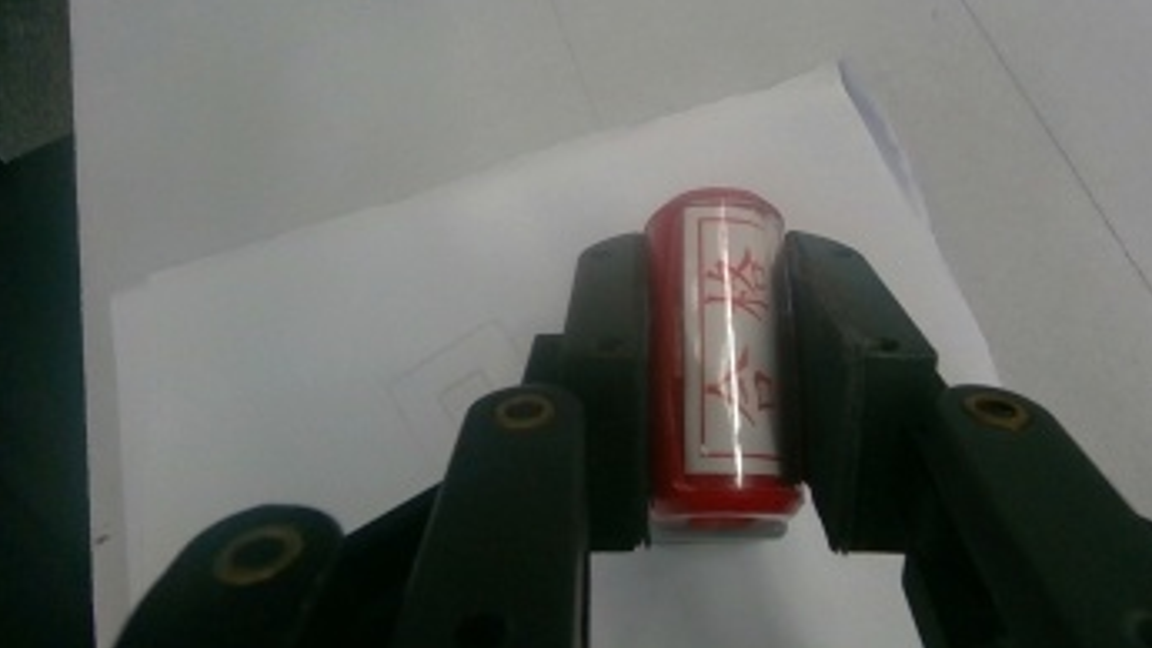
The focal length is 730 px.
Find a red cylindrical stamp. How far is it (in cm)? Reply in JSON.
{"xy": [722, 479], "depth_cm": 8.6}
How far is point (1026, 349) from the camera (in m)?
0.137
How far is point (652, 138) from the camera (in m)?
0.151
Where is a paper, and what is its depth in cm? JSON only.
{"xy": [315, 349], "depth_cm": 13.3}
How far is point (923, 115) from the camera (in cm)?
15.7
